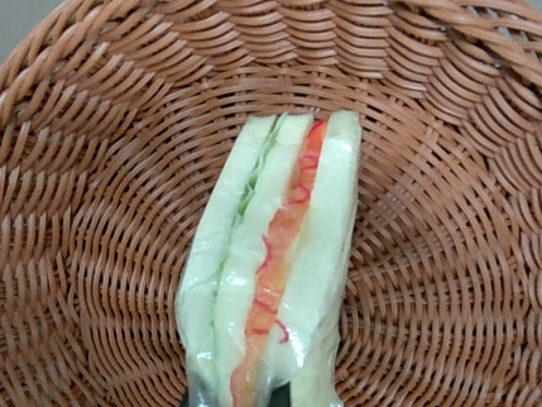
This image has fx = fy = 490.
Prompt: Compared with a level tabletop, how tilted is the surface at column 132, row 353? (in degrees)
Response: 2 degrees.

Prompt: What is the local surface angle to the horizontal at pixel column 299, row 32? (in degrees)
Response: 62 degrees.

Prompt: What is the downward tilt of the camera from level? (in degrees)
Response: 77 degrees.

